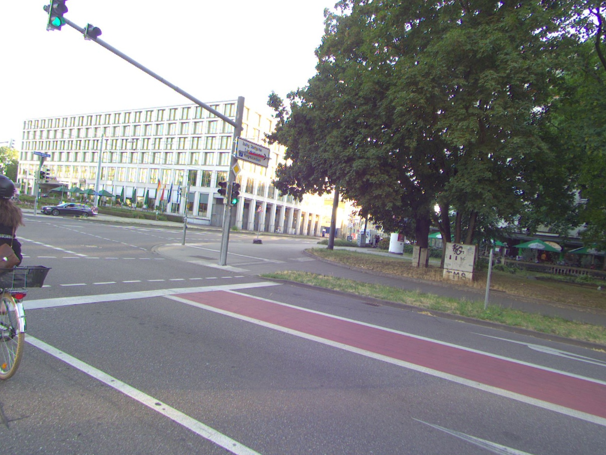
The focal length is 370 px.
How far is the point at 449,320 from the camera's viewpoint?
9.38 meters

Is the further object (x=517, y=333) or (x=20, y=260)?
(x=517, y=333)

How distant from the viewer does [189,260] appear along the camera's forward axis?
49.8 feet

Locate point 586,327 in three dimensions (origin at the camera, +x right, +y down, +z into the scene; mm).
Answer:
(7419, 2532, 10033)

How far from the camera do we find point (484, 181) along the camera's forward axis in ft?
42.2

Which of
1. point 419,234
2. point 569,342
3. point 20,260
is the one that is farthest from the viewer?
point 419,234

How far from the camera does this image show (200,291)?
8592 mm

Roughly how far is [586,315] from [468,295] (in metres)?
3.41

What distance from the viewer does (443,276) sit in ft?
53.2

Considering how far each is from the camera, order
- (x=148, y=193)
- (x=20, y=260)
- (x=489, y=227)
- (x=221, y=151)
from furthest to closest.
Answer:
(x=148, y=193) → (x=221, y=151) → (x=489, y=227) → (x=20, y=260)

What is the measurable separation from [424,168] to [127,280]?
1108 centimetres

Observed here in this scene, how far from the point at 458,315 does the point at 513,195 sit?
5.73m

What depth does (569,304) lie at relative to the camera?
1313 centimetres

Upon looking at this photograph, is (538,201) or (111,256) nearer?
(111,256)

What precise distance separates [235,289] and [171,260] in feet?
19.4

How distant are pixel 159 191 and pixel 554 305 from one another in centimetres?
7571

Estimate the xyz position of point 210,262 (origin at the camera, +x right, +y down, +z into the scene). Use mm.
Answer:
(-3791, 1385, 15122)

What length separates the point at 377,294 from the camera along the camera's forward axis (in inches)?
444

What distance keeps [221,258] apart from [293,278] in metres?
5.22

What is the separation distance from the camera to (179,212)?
7430 cm

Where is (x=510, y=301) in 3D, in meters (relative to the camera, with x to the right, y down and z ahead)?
(7.29, 2.50, 13.39)

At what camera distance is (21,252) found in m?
3.27

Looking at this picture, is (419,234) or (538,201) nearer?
(538,201)
